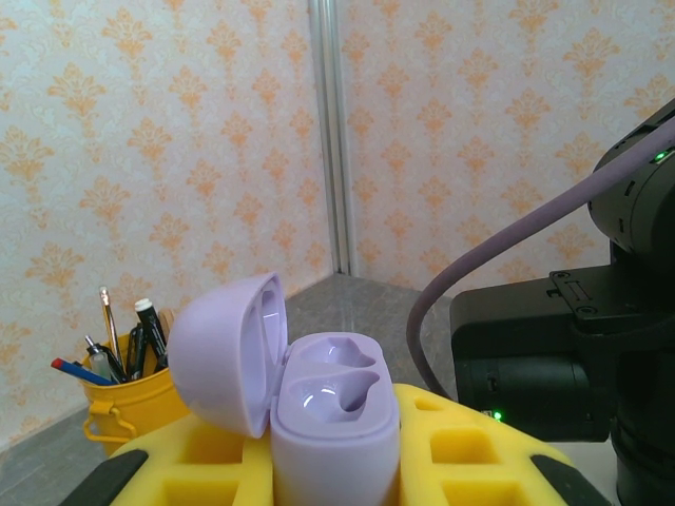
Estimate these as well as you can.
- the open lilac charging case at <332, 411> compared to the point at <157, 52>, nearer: The open lilac charging case at <332, 411>
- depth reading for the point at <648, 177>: 14.8 cm
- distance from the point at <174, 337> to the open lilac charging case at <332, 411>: 2.8 cm
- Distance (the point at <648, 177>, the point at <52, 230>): 53.1 cm
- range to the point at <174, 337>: 6.3 cm
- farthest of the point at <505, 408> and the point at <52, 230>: The point at <52, 230>
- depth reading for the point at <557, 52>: 53.1 cm
